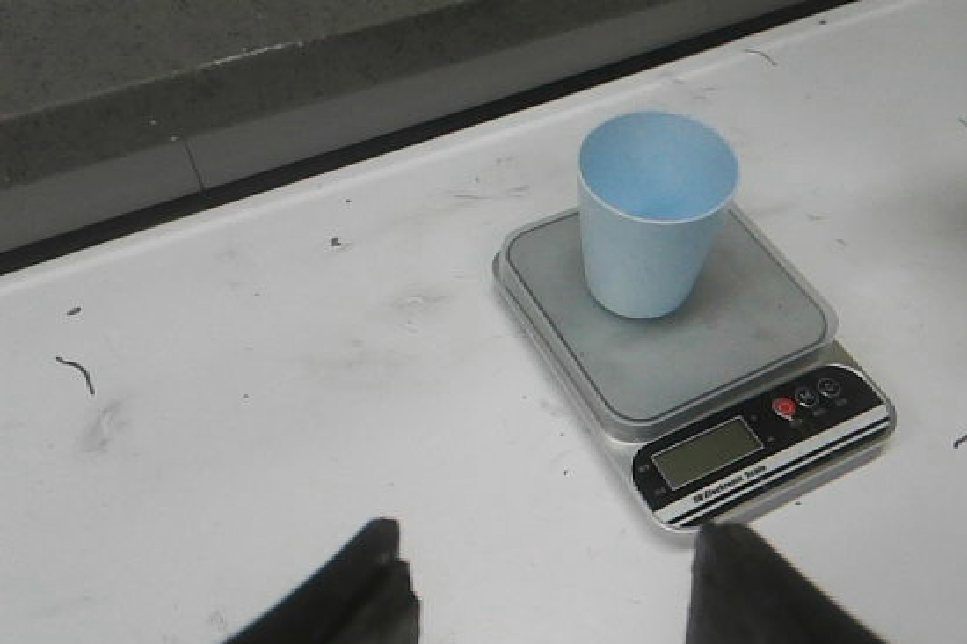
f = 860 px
What length does the cup have (centimeters)? No need to be exact. 10 cm
depth from camera for the cup
I need it in centimeters. No need to be exact. 43 cm
Give your best guess for how wide the cup is. I need it in centimeters. No need to be exact. 6 cm
